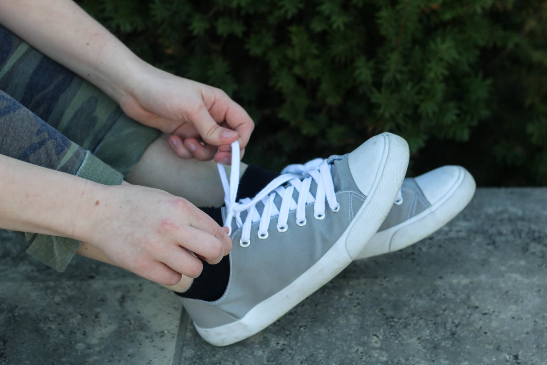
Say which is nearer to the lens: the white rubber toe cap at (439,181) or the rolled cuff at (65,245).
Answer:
The rolled cuff is the nearer one.
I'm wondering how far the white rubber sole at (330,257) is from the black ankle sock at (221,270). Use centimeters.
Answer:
About 10 centimeters.
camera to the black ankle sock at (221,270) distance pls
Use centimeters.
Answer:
The depth is 71 centimeters.
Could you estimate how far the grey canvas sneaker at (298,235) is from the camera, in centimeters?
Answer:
Somewhere near 72 centimeters.
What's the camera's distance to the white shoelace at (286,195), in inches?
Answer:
Roughly 29 inches from the viewpoint.
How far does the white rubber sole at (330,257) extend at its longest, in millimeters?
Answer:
It comes to about 250 millimeters.
